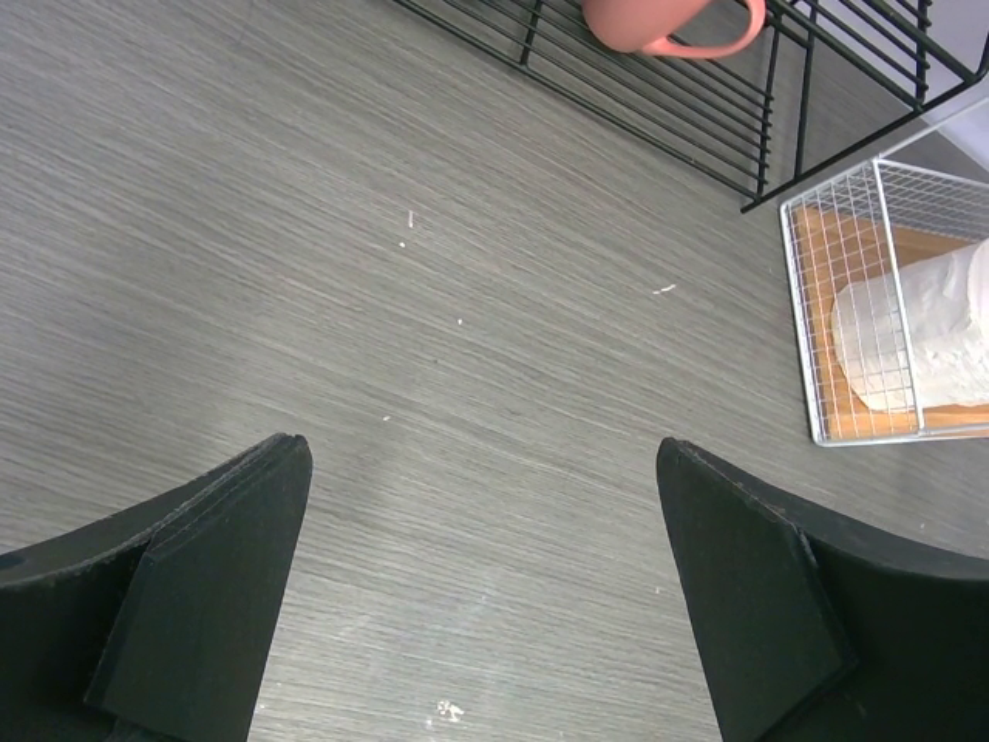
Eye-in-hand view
Question: Check whether the white paper towel roll at (946, 286) sits less than 53 cm away from the jaw tips. Answer yes or no.
Answer: Yes.

